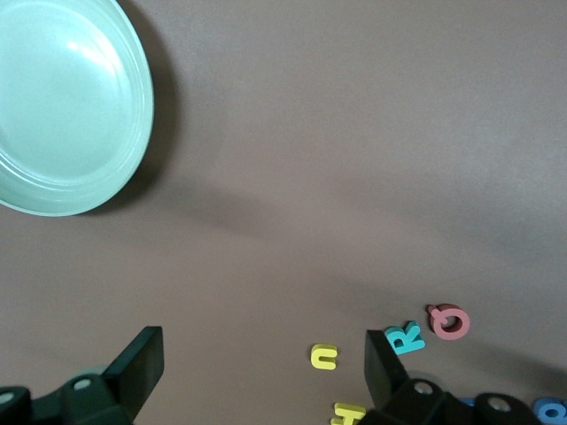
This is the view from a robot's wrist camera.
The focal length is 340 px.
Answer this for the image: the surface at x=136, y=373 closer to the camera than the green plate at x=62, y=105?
yes
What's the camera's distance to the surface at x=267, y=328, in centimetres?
33.3 centimetres
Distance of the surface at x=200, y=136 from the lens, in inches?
11.3 inches
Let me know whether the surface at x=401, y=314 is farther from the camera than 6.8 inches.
yes
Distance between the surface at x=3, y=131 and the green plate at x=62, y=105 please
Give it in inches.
2.4 inches
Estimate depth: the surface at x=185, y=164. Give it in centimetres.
29.5 centimetres
